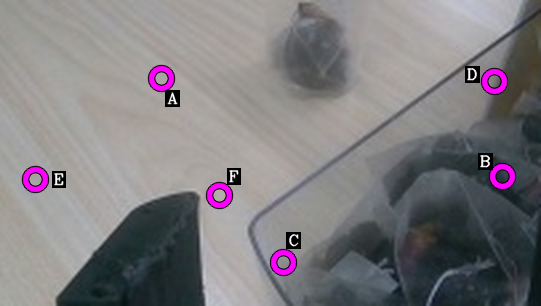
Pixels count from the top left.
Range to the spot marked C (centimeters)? 17.3 centimetres or so.
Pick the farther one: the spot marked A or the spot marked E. The spot marked A is deeper.
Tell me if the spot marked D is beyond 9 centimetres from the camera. Yes.
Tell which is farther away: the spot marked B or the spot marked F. The spot marked F, by depth.
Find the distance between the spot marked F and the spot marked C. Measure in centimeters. About 8.2 centimetres, straight-line.
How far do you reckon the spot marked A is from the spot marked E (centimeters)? Roughly 8.7 centimetres in a straight line.
